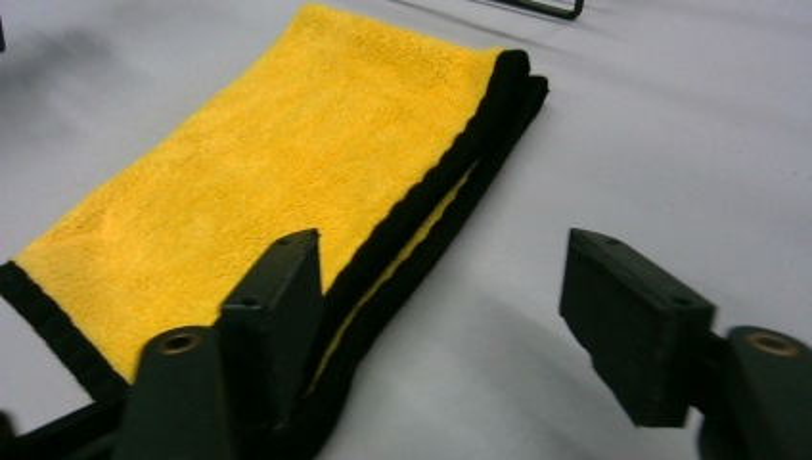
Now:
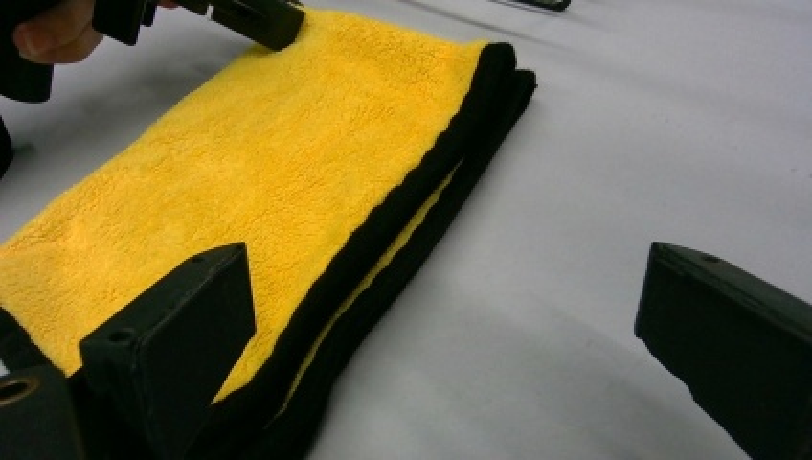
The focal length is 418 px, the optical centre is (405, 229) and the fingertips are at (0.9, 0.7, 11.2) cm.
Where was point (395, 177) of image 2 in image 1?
[415, 175]
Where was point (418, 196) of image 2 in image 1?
[436, 193]
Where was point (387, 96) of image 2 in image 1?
[406, 100]
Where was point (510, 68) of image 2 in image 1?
[524, 73]
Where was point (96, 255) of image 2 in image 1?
[130, 246]
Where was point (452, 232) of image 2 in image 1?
[469, 228]
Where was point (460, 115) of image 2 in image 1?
[476, 118]
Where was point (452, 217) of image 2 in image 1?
[469, 214]
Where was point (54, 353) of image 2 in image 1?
[94, 336]
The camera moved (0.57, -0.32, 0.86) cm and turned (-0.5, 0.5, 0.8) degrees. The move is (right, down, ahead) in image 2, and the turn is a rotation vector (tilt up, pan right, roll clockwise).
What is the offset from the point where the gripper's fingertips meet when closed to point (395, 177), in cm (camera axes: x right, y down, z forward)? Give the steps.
Match in image 1: (415, 175)
Lens distortion: small
Without the rotation = (415, 175) rotated by (0.5, -0.5, -0.8) degrees = (411, 171)
Disparity in x = 411 - 395 = 16 px
Pixels from centre = 411 - 405 = 6 px
Depth = (focal length * move right - pixels from centre * move ahead) / disparity = (418 * 0.57 - 6 * 0.86) / 16 = (238.26 - 5.16) / 16 = 233.1 / 16 = 14.6 cm
Right of the camera = (x - centre x) * depth / focal length = (395 - 405) * 14.6 / 418 = -0.3 cm
Down from the camera = (y - centre y) * depth / focal length = (177 - 229) * 14.6 / 418 = -1.8 cm
Offset = (right, down, depth) - fingertips = (-0.3, -1.8, 14.6) - (0.9, 0.7, 11.2) = (-1.2, -2.5, 3.4) cm
Would closing now pinch that exact spot? no
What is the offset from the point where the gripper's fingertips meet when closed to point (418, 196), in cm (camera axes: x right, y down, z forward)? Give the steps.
Match in image 1: (436, 193)
Lens distortion: small
Without the rotation = (436, 193) rotated by (0.5, -0.5, -0.8) degrees = (432, 189)
Disparity in x = 432 - 418 = 14 px
Pixels from centre = 432 - 405 = 27 px
Depth = (focal length * move right - pixels from centre * move ahead) / disparity = (418 * 0.57 - 27 * 0.86) / 14 = (238.26 - 23.22) / 14 = 215.04 / 14 = 15.4 cm
Right of the camera = (x - centre x) * depth / focal length = (418 - 405) * 15.4 / 418 = 0.5 cm
Down from the camera = (y - centre y) * depth / focal length = (196 - 229) * 15.4 / 418 = -1.2 cm
Offset = (right, down, depth) - fingertips = (0.5, -1.2, 15.4) - (0.9, 0.7, 11.2) = (-0.4, -1.9, 4.2) cm
Would closing now pinch that exact spot? no
